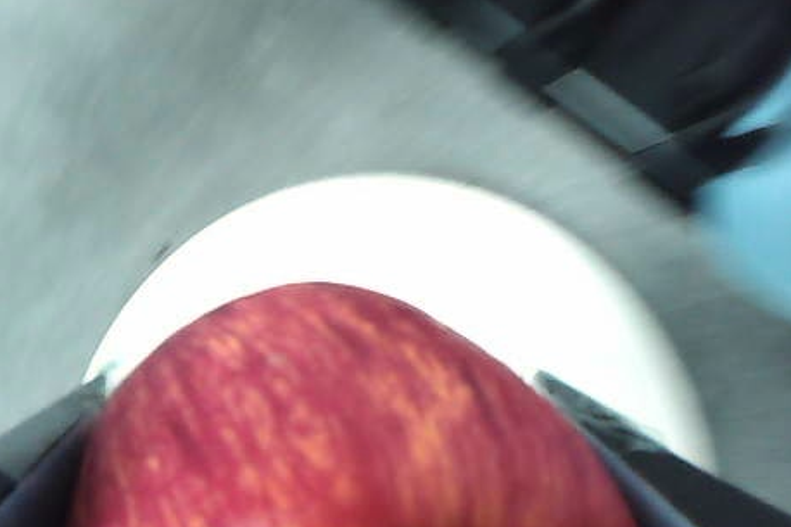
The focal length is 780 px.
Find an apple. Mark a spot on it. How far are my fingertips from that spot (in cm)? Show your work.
Where the fingertips would meet: pixel (327, 389), depth ≈ 13.4 cm
Apple: pixel (316, 439), depth ≈ 7.8 cm
Forward = object depth − fingertip depth = 7.8 − 13.4 = -5.6 cm
Right of the fingertips ≈ -0.1 cm
Down from the fingertips ≈ -0.6 cm
Straight-line distance = √(forward² + right² + down²) = √((-5.6)² + (-0.1)² + (-0.6)²) = 5.6 cm
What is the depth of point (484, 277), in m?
0.273
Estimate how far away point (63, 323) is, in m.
0.299
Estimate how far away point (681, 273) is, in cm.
28.3
